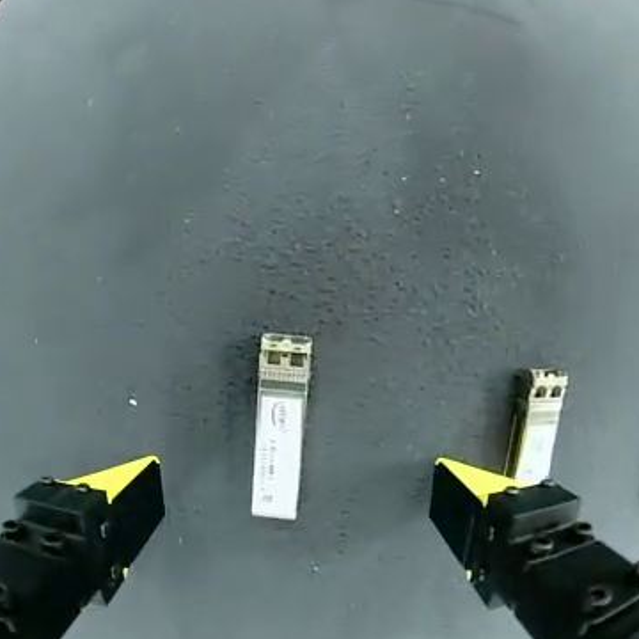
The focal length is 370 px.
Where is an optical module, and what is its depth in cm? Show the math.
Pixel: (279, 428)
Edge pixels: (256, 425), (304, 427)
Apparent span = √((304 - 256)² + (427 - 425)²) = 48 px
Actual span ≈ 1.4 cm
Distance from the camera = focal length × actual span / apparent span = 370 × 1.4 / 48 = 10.8 cm
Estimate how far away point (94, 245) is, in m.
0.12
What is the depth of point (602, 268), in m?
0.10
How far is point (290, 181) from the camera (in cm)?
11.2
